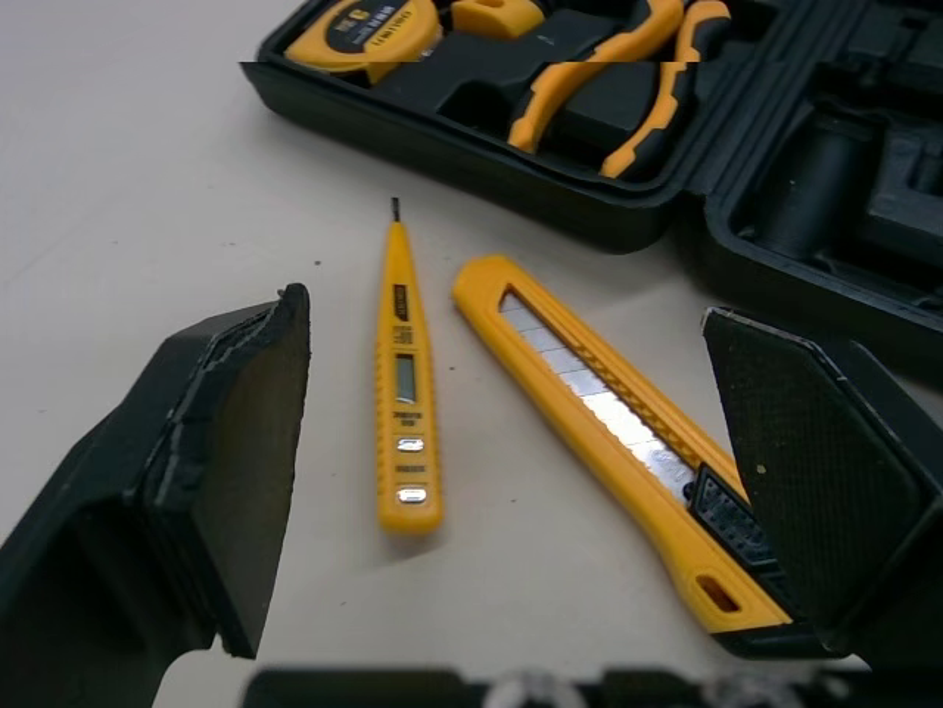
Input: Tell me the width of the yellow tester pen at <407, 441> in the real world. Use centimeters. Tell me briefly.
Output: Around 1.8 cm, I'd say.
